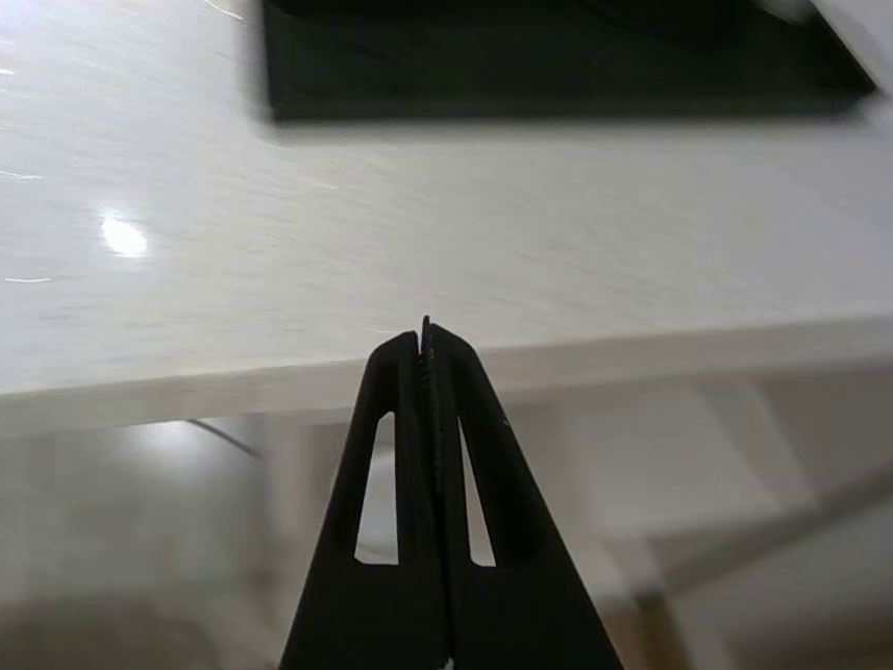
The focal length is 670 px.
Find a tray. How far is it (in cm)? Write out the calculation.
Pixel: (561, 72)
Endpoints: (265, 62), (858, 62)
Size in pixels = 858 - 265 = 593 px
Actual size: about 35.5 cm
Distance from the camera = focal length * actual size / size in pixels = 670 * 35.5 / 593 = 40.1 cm
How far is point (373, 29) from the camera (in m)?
0.387
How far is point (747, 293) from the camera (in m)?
0.320
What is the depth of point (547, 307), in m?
0.302
